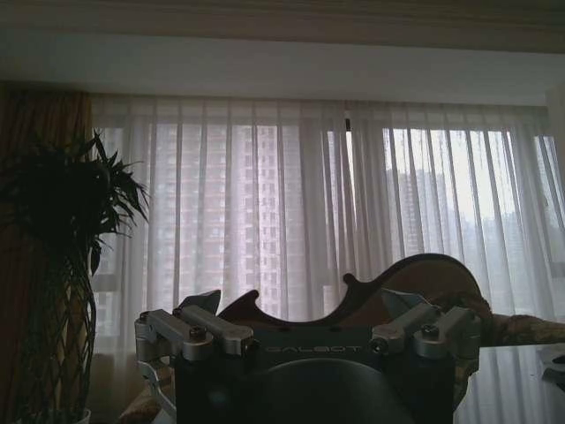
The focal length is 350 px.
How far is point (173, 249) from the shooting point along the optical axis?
245.6 cm

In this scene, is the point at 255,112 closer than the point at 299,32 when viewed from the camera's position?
No

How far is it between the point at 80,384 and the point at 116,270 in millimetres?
896

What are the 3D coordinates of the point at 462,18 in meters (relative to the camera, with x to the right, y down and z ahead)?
(1.020, -1.132, 1.990)

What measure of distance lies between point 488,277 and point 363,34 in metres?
2.030

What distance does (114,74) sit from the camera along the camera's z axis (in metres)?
2.206

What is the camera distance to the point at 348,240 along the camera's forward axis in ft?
8.604

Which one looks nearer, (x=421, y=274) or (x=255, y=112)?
(x=421, y=274)

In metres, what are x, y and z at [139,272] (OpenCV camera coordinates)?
(-1.013, 0.402, 2.425)

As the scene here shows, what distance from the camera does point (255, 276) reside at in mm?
2485

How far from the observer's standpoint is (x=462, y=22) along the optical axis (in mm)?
1993

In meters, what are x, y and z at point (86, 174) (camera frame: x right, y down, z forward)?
(-0.932, -0.191, 1.630)

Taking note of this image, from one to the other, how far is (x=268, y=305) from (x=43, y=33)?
2.051 meters

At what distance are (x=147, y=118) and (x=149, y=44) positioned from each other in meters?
0.798

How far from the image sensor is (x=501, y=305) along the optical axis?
266.0 centimetres

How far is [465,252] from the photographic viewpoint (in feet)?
8.881

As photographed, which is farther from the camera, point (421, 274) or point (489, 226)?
point (489, 226)

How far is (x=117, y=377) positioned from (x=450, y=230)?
2.643 meters

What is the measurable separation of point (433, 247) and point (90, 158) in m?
2.573

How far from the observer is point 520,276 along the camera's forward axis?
2724 mm

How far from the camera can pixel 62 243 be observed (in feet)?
5.537
